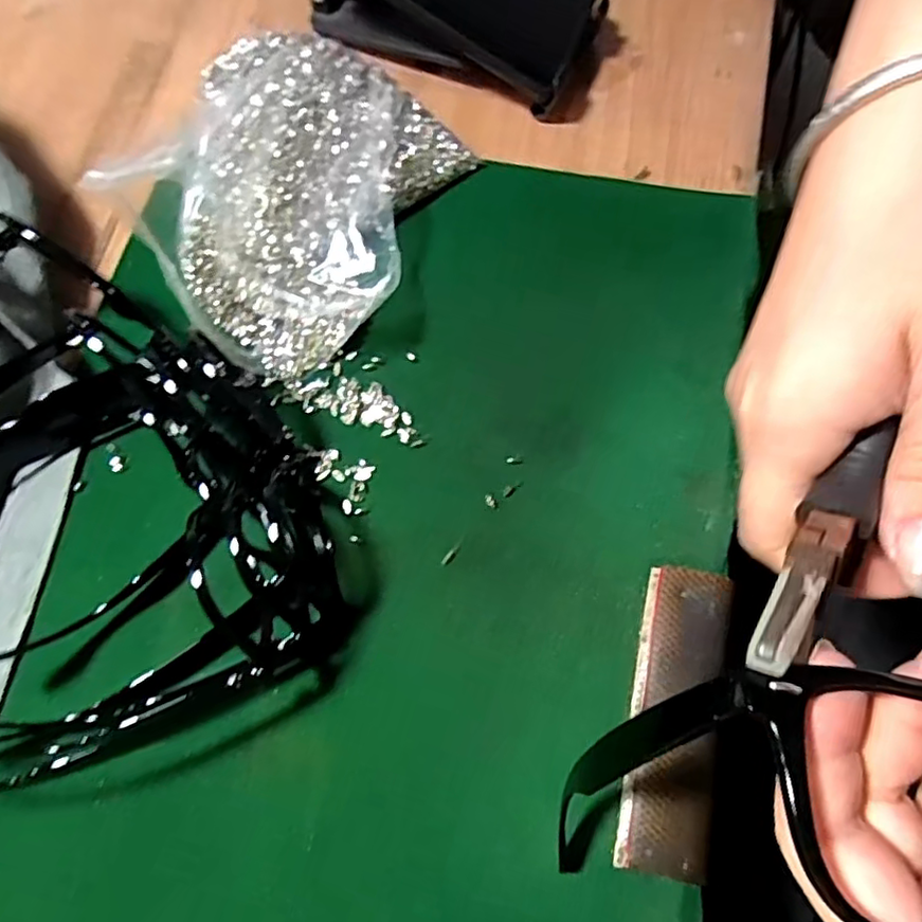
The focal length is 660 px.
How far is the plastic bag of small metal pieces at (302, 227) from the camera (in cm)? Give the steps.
Edges: (191, 326), (416, 100)
True size ≈ 15.6 cm
Size in pixels = sqrt((416 - 191)^2 + (326 - 100)^2) = 319 px
Depth = focal length * true size / size in pixels = 660 * 15.6 / 319 = 32.3 cm
